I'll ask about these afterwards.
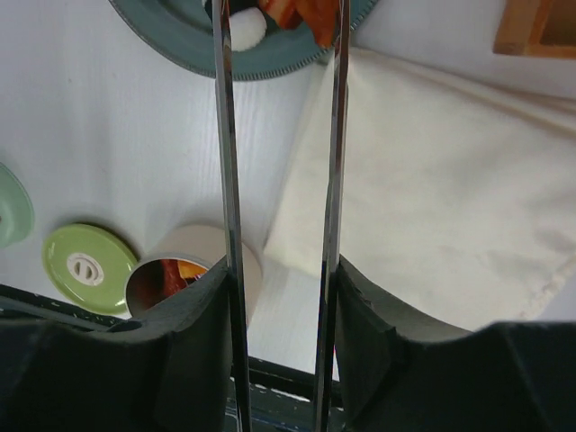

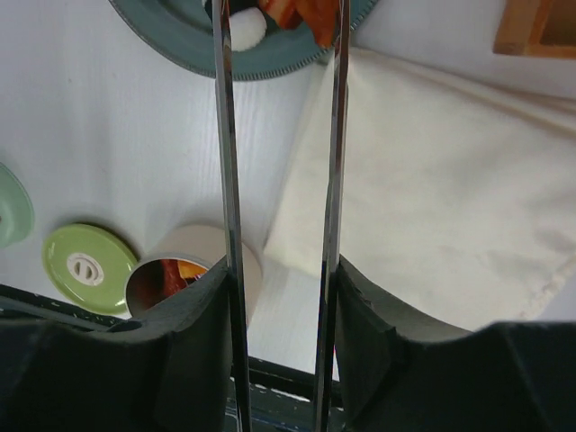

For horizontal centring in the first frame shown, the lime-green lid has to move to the right.
